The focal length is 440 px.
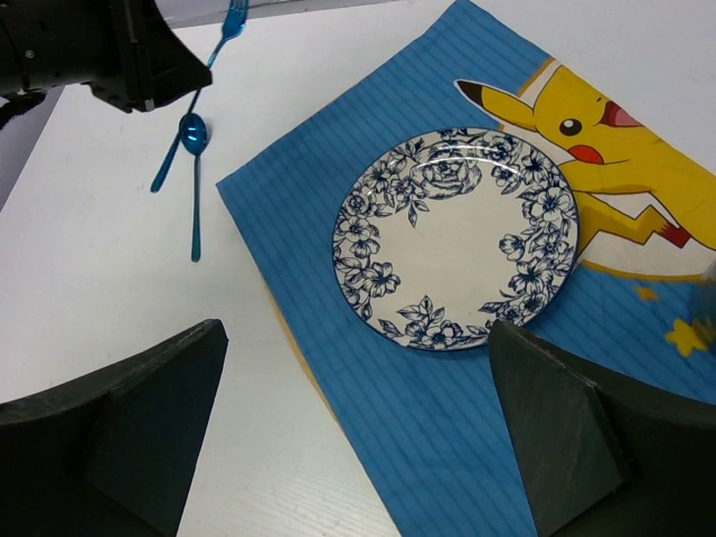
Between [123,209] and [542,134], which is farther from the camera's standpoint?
[123,209]

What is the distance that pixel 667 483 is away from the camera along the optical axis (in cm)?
6.2

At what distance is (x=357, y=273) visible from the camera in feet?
1.359

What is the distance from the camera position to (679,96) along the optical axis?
38.0 cm

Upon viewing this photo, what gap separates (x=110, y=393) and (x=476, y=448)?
310 millimetres

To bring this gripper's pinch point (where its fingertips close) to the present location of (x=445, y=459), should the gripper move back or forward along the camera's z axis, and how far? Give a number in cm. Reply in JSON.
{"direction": "forward", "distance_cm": 18.8}

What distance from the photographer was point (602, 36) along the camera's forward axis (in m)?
0.428

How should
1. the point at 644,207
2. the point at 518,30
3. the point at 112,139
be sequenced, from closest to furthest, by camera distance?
the point at 644,207 < the point at 518,30 < the point at 112,139

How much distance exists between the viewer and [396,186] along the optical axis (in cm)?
43.9

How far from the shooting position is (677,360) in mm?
312

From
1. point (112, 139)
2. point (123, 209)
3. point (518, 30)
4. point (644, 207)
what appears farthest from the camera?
point (112, 139)

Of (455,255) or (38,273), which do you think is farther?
(38,273)

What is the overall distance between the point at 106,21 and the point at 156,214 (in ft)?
0.983

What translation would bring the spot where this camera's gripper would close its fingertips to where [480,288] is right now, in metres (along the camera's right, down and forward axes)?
(0.108, -0.003, 0.227)

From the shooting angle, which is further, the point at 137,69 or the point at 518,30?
the point at 518,30

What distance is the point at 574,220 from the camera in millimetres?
351

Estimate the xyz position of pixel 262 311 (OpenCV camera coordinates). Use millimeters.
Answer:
(-94, 46, 453)

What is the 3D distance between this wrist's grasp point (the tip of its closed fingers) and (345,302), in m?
0.269

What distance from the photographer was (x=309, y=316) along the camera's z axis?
16.71 inches

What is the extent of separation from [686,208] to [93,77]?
1.498 feet

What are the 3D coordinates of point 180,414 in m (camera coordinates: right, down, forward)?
(-0.045, 0.038, 0.113)

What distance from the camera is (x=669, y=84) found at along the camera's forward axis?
38.7cm

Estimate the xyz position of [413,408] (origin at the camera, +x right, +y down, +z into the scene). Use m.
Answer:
(0.048, 0.116, 0.360)

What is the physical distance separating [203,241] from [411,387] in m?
0.299

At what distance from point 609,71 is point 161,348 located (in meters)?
0.465

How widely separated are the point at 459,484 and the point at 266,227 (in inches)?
12.22

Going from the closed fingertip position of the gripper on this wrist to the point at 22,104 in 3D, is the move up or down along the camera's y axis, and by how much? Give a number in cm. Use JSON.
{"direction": "up", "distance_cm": 13.0}
